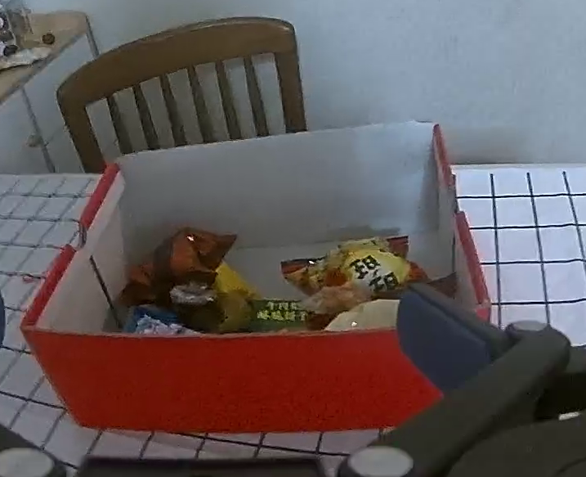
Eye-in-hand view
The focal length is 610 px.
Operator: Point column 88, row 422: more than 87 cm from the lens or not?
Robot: no
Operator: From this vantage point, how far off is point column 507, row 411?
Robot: 7.4 cm
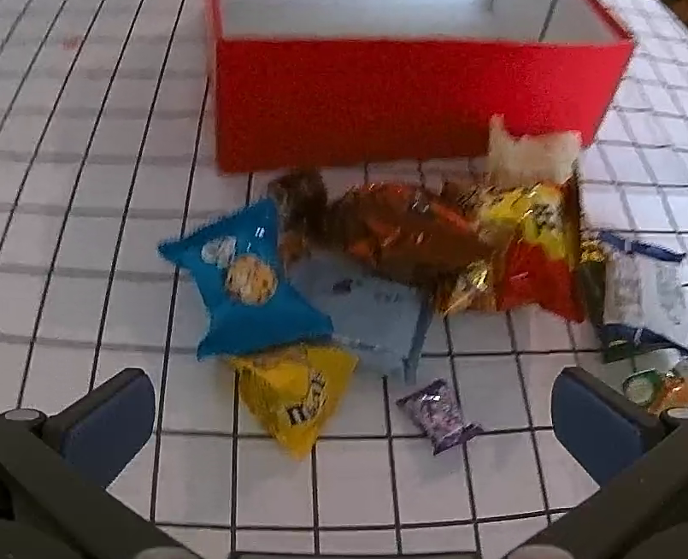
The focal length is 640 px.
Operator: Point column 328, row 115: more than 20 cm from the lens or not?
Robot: yes
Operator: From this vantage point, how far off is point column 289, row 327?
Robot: 31.3 cm
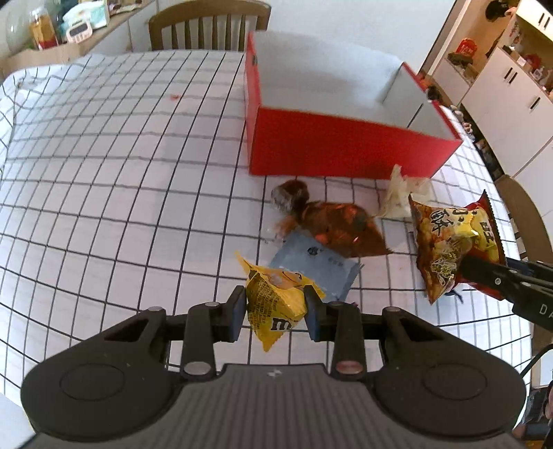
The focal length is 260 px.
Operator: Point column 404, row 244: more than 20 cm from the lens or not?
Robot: yes
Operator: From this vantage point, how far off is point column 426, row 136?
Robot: 24.8 cm
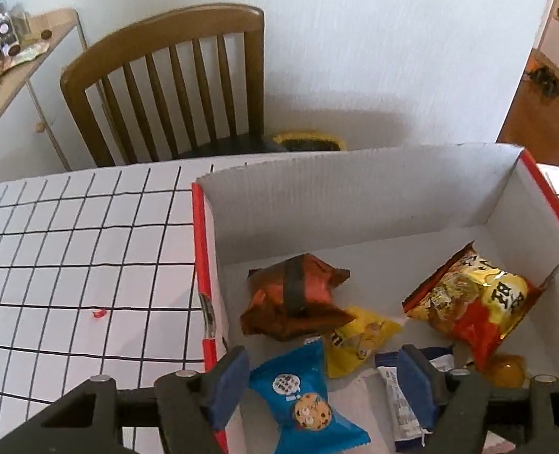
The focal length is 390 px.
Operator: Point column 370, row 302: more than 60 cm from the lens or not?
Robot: no
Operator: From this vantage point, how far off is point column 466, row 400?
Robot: 7.5 cm
